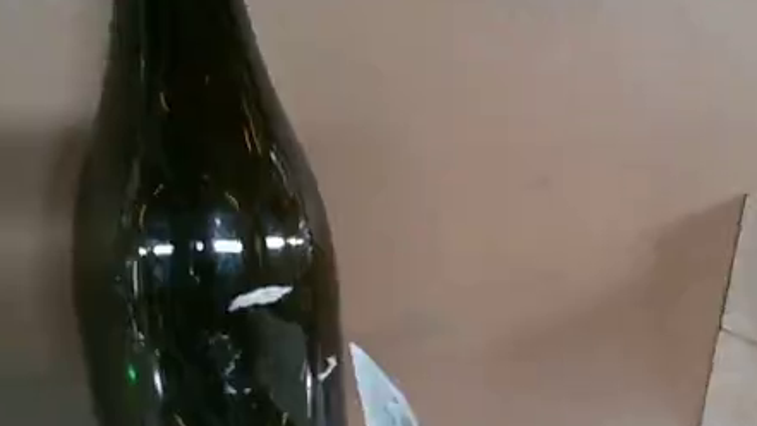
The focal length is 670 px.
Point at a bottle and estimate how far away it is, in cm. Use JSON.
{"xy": [205, 270], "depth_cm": 19.3}
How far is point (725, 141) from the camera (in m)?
0.422
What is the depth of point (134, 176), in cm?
19.1
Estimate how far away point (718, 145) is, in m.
0.420
